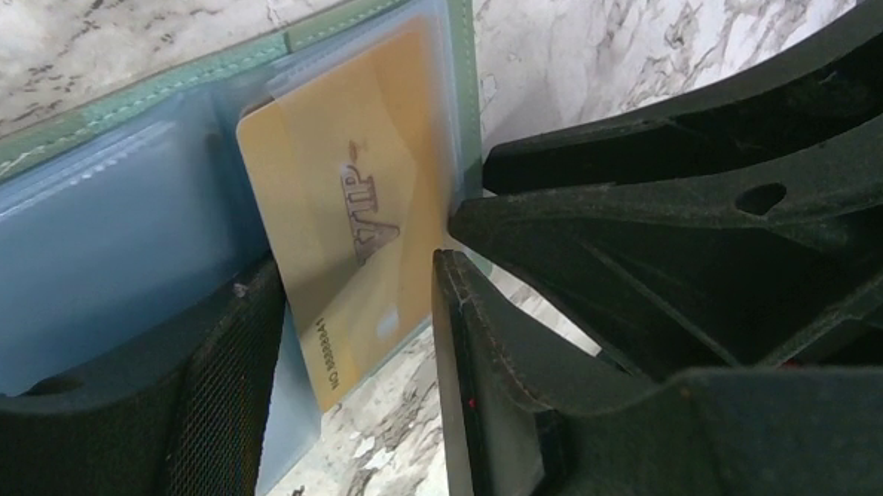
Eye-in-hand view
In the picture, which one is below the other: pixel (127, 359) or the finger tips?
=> pixel (127, 359)
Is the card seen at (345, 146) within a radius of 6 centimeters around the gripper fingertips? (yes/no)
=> yes
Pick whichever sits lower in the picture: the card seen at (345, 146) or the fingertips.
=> the fingertips
